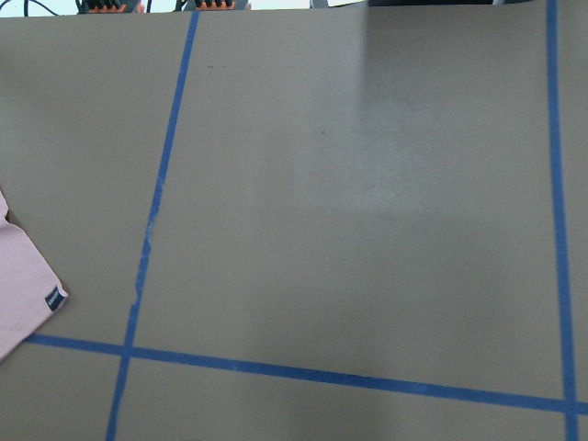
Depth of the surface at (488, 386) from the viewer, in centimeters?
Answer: Its depth is about 33.3 centimeters.
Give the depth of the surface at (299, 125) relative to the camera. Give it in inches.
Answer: 17.2 inches or so.
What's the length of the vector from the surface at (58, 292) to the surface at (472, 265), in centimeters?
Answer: Roughly 39.7 centimeters in a straight line.
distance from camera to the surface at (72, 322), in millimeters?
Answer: 415 millimeters or so.
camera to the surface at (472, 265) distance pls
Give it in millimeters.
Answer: It's roughly 363 millimeters from the lens.
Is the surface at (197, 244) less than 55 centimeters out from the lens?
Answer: yes
